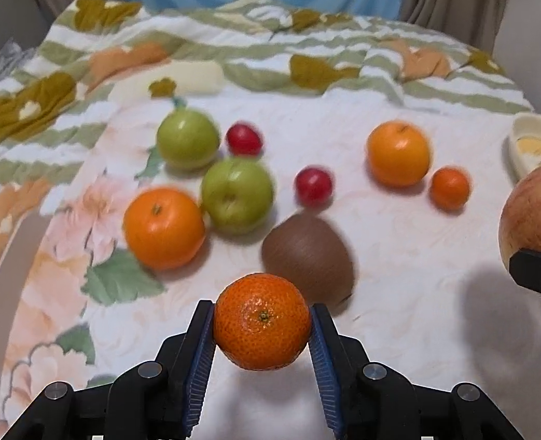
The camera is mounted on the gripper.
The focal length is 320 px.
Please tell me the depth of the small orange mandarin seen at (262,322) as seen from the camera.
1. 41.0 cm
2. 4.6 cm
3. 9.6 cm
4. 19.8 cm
3.
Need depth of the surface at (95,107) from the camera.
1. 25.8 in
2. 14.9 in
1.
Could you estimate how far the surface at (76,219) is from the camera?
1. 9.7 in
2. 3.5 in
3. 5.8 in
1.
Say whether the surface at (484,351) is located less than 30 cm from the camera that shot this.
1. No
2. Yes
2.
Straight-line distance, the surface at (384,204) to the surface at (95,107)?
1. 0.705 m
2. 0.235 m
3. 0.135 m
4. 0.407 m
1.
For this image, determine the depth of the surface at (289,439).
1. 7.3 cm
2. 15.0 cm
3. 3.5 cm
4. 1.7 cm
2.
